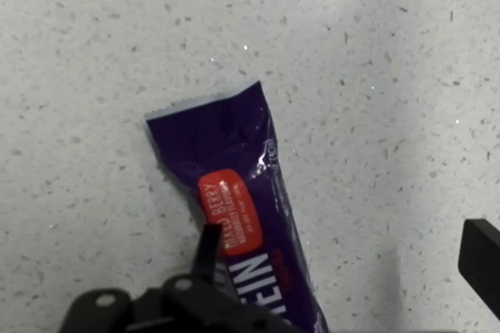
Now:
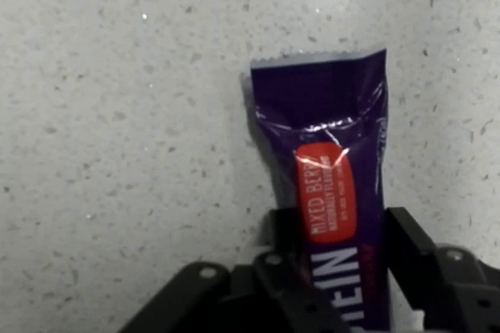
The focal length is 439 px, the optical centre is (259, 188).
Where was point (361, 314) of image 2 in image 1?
[283, 308]
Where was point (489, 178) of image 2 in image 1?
[403, 189]
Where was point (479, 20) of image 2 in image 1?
[389, 53]
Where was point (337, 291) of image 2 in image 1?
[258, 292]
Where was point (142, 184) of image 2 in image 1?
[97, 198]
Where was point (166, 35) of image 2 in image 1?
[114, 70]
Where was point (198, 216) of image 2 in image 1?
[147, 225]
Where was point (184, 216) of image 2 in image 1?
[134, 225]
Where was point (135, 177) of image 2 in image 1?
[90, 192]
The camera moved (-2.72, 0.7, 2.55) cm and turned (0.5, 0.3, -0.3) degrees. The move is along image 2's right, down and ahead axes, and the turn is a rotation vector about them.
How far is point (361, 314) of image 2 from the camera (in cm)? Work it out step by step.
In image 1: (283, 308)
Lens distortion: small
Corrected for the turn = (283, 308) rotated by (-0.5, -0.3, 0.3) degrees = (280, 312)
Parallax in x = 280 − 361 = -81 px
Pixels from centre = 280 − 259 = 21 px
Depth = (focal length × move right − pixels from centre × move ahead) ÷ parallax = (439 × (-2.72) − 21 × 2.55) ÷ (-81) = (-1194.08 − 53.55) ÷ (-81) = -1247.63 ÷ (-81) = 15.4 cm
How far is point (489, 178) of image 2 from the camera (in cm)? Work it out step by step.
In image 1: (403, 189)
Lens distortion: small
Corrected for the turn = (403, 189) rotated by (-0.5, -0.3, 0.3) degrees = (400, 194)
Parallax in x = 400 − 489 = -89 px
Pixels from centre = 400 − 259 = 141 px
Depth = (focal length × move right − pixels from centre × move ahead) ÷ parallax = (439 × (-2.72) − 141 × 2.55) ÷ (-89) = (-1194.08 − 359.55) ÷ (-89) = -1553.63 ÷ (-89) = 17.5 cm
